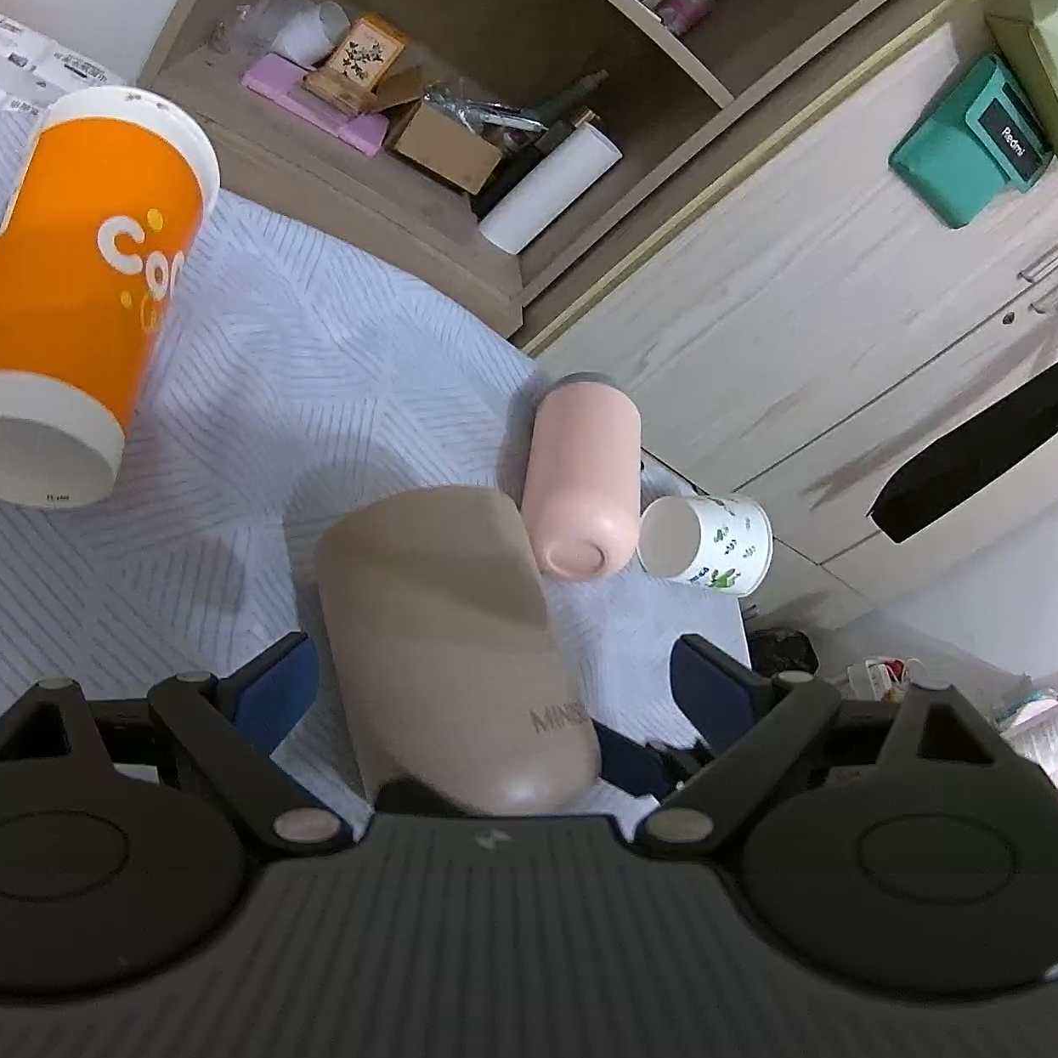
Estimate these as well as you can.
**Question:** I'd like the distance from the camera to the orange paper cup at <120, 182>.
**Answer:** 15.6 cm

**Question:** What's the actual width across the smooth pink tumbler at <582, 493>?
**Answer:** 5.6 cm

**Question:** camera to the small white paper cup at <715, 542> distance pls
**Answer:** 36.3 cm

